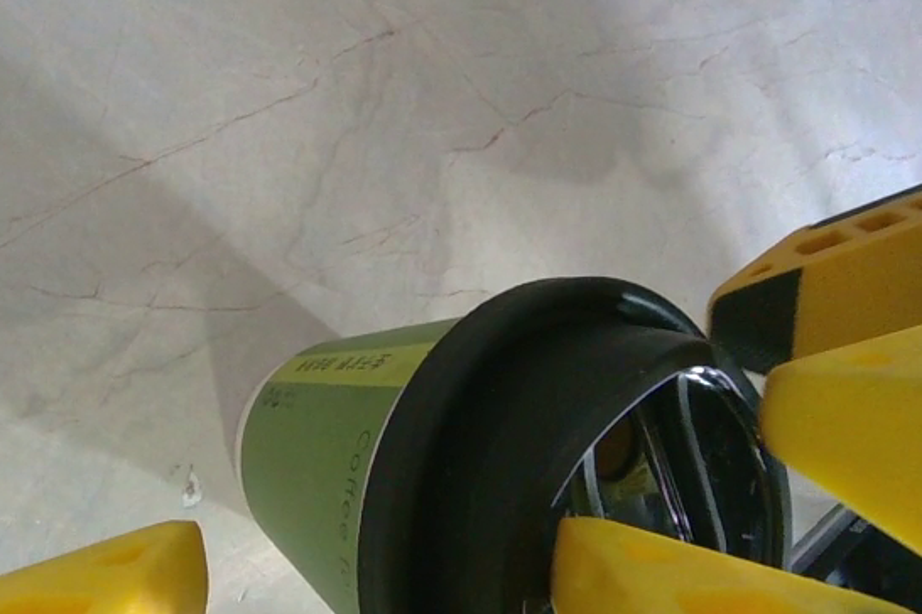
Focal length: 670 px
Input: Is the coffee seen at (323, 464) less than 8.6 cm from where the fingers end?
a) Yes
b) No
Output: a) Yes
